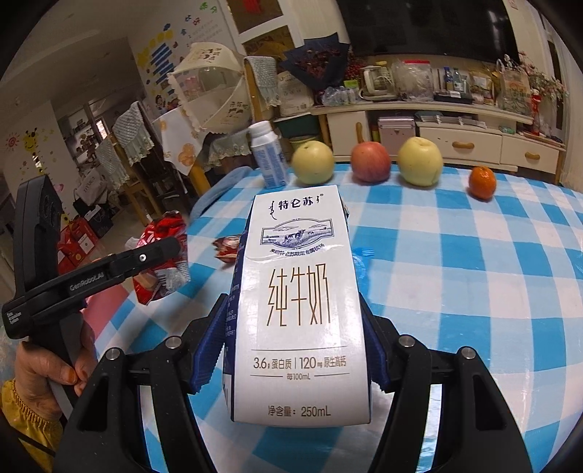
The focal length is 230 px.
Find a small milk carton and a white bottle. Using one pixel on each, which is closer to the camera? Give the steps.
Small milk carton: at (294, 368), depth ≈ 7.4 cm
White bottle: at (266, 148), depth ≈ 38.8 cm
Comparison: 7.4 < 38.8
Closer to the camera: small milk carton
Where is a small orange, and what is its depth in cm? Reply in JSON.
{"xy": [480, 184], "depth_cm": 24.0}
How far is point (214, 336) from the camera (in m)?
0.080
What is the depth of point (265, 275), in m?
0.102
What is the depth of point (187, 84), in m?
1.087
